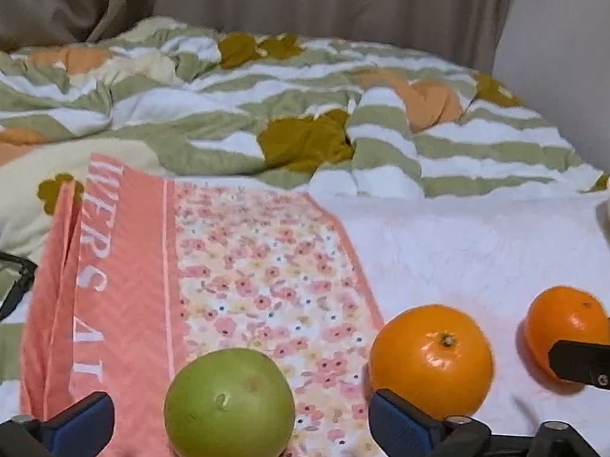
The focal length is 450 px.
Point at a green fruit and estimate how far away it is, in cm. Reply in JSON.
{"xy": [229, 411], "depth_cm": 15.7}
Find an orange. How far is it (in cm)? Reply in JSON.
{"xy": [432, 360], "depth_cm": 17.2}
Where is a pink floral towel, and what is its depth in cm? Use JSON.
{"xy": [243, 261], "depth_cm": 26.2}
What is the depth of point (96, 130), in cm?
72.1
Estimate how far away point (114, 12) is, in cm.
97.6
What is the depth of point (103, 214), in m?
0.28
